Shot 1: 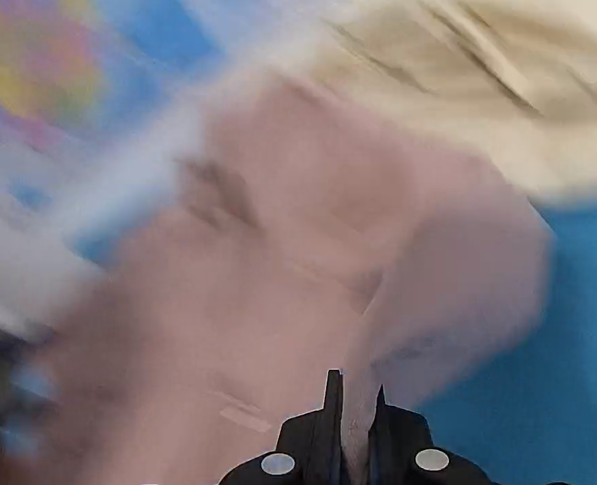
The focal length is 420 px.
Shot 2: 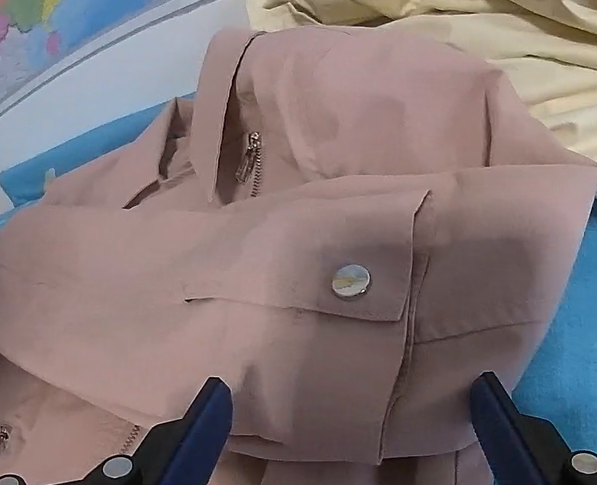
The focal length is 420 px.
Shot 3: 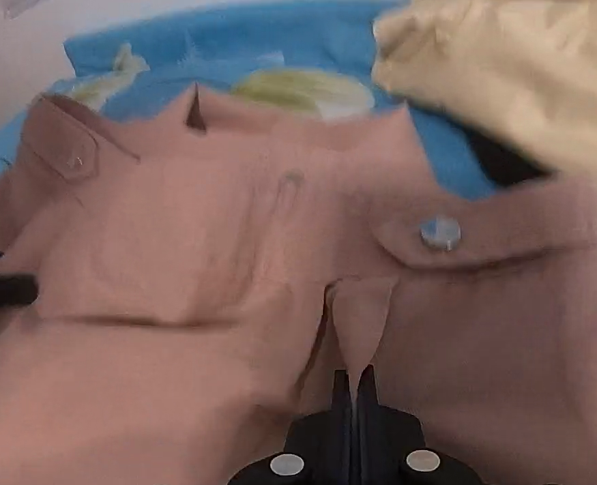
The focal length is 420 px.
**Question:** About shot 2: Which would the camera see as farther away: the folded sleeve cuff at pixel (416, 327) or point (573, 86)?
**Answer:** point (573, 86)

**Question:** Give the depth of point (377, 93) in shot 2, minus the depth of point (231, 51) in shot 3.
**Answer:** -23.1 cm

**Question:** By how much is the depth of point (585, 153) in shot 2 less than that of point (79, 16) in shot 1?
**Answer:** 29.3 cm

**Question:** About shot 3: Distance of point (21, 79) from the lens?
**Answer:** 72.0 cm

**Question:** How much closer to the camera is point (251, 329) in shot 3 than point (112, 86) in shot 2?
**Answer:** 28.5 cm

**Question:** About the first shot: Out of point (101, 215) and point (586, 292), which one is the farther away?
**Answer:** point (101, 215)

